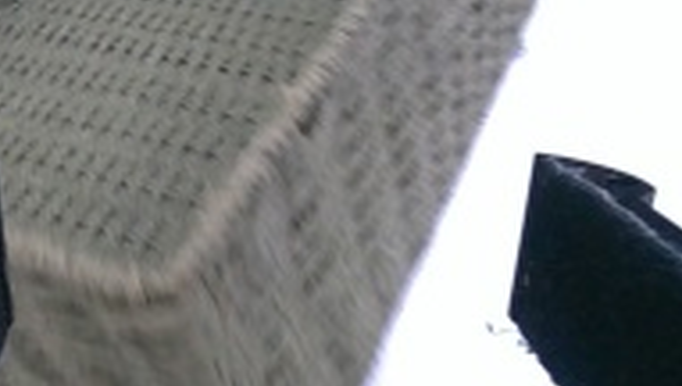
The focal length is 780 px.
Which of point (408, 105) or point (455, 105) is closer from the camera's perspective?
point (408, 105)

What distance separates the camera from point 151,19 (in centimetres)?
38.1

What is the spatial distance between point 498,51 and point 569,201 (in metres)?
0.23

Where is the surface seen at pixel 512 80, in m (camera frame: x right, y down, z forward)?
(0.070, -0.047, 0.349)

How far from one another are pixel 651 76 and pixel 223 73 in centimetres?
17.7

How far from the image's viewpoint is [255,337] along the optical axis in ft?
0.51

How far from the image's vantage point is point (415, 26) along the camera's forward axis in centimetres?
21.7

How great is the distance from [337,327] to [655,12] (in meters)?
0.25

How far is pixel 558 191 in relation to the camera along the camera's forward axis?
0.11 m

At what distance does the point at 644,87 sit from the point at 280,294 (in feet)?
0.76

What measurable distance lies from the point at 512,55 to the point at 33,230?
0.21 m

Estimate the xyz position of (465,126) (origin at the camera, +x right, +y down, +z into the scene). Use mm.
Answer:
(44, -24, 300)

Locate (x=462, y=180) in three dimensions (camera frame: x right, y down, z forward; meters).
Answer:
(0.044, -0.004, 0.308)

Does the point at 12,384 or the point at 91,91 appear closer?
the point at 12,384

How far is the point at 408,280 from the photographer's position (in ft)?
0.89

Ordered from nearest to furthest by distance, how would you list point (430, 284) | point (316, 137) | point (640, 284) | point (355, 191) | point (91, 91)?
point (640, 284) < point (316, 137) < point (355, 191) < point (430, 284) < point (91, 91)

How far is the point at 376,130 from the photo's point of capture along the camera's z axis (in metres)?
0.20

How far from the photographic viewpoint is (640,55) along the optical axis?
0.36m

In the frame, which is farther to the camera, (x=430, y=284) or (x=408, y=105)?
(x=430, y=284)

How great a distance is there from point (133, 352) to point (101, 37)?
26.7cm

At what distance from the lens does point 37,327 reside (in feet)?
0.49

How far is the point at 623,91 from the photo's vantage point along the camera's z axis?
0.34 metres

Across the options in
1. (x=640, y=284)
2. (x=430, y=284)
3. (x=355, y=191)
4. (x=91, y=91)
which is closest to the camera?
(x=640, y=284)
